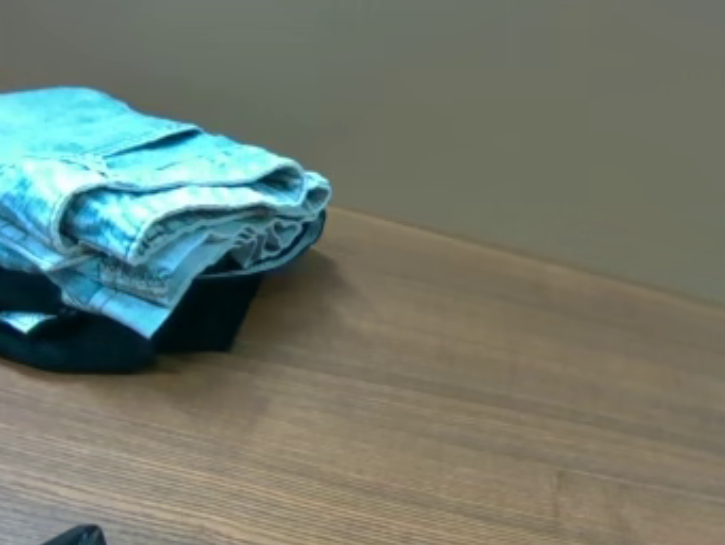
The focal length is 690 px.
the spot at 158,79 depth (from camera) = 61.8 centimeters
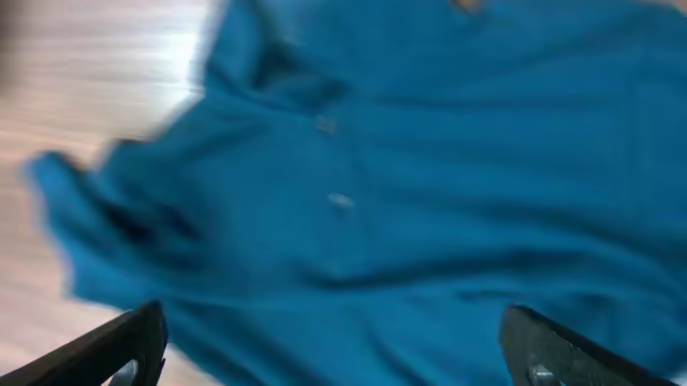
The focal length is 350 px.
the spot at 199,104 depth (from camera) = 32.1 centimeters
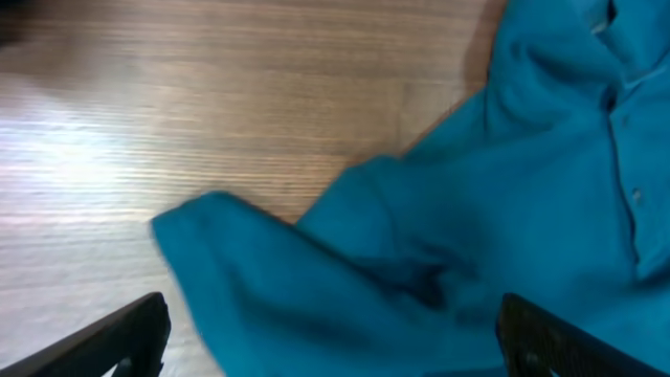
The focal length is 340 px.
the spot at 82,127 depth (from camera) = 18.7 centimeters
